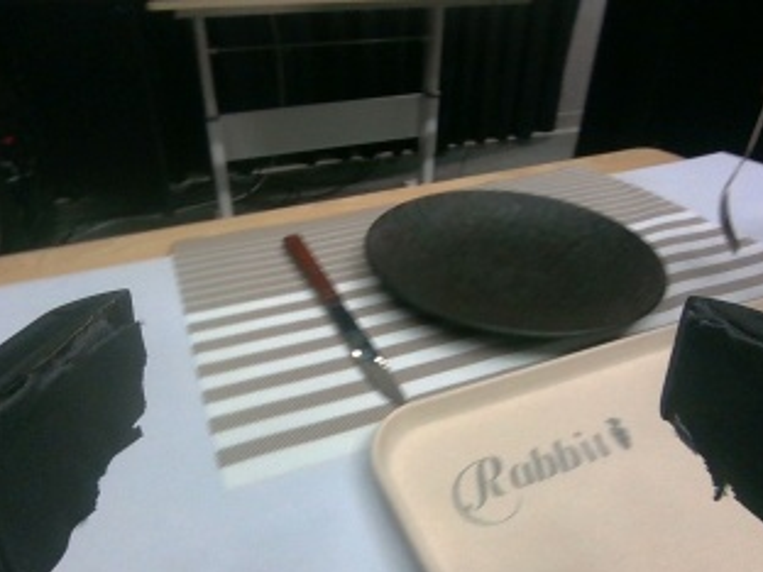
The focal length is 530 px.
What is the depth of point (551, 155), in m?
2.481
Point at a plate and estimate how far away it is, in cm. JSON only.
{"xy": [512, 262], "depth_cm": 39.5}
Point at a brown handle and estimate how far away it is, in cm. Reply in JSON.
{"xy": [297, 245], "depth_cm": 42.0}
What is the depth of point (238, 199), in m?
2.035
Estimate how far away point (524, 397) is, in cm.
28.5
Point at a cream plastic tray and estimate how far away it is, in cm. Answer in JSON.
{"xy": [549, 487], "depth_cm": 23.8}
